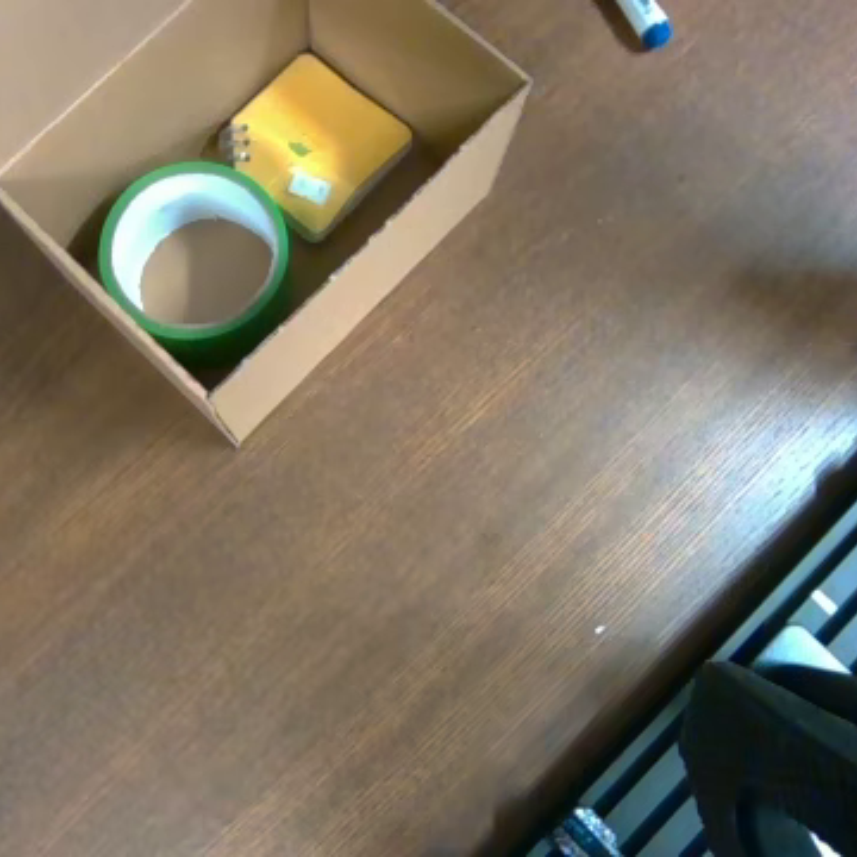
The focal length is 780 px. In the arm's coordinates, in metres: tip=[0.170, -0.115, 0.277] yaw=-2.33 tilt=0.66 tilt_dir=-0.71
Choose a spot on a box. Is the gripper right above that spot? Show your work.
Box: pixel (65, 94)
Where the gripper would land: (336, 615)
Offset right in the image ≈ -0.115 m
Offset up in the image ≈ 0.217 m
Image right, in the arm's axes = (cos(yaw), sin(yaw)) = (cos(-2.33), sin(-2.33)) = (-0.688, -0.725)
Image up, in the arm's axes = (-sin(yaw), cos(yaw)) = (0.725, -0.688)
Move = offset right × image right + offset up × image up = -0.115 × (-0.688, -0.725) + 0.217 × (0.725, -0.688) = (0.236, -0.066) m
Goal = tip + move = (0.170, -0.115) + (0.236, -0.066) = (0.406, -0.181) m
Distance to move = √(0.236² + (-0.066)²) = 0.245 m
Lined up (within 0.02 m)? 0.245 ≥ 0.02, so no
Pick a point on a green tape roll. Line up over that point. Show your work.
Green tape roll: pixel (191, 191)
Where the gripper would land: (336, 615)
Offset right in the image ≈ -0.073 m
Offset up in the image ≈ 0.206 m
Image right, in the arm's axes = (cos(yaw), sin(yaw)) = (cos(-2.33), sin(-2.33)) = (-0.688, -0.725)
Image up, in the arm's axes = (-sin(yaw), cos(yaw)) = (0.725, -0.688)
Move = offset right × image right + offset up × image up = -0.073 × (-0.688, -0.725) + 0.206 × (0.725, -0.688) = (0.200, -0.089) m
Goal = tip + move = (0.170, -0.115) + (0.200, -0.089) = (0.370, -0.204) m
Distance to move = √(0.200² + (-0.089)²) = 0.219 m
Already lined up (within 0.02 m)? 0.219 ≥ 0.02, so no
